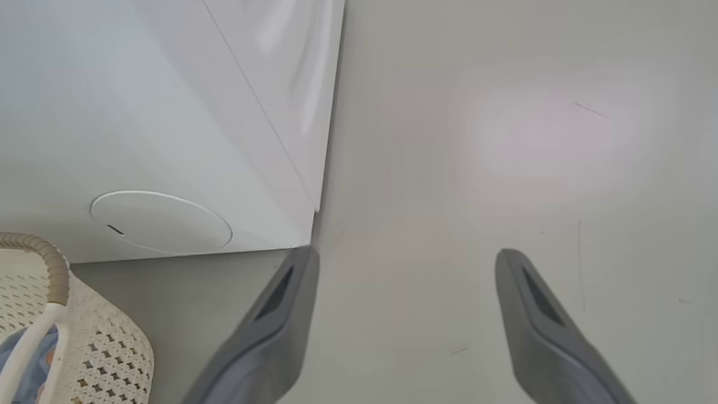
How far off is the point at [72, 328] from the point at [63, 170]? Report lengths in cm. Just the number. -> 9.9
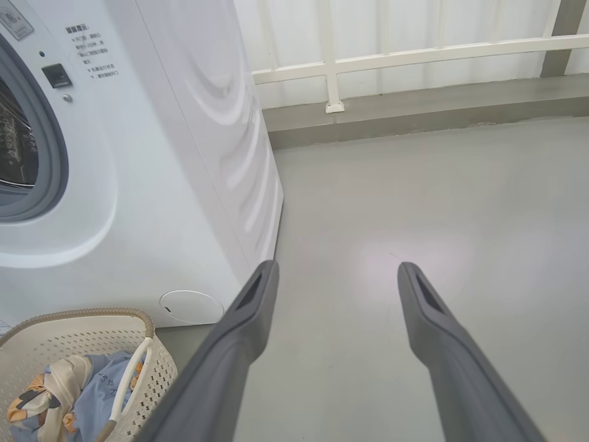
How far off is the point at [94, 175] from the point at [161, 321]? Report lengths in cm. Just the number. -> 27.8
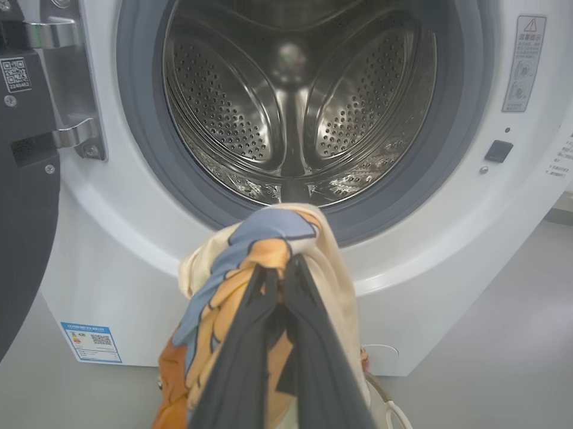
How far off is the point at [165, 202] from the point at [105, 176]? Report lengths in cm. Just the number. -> 6.2
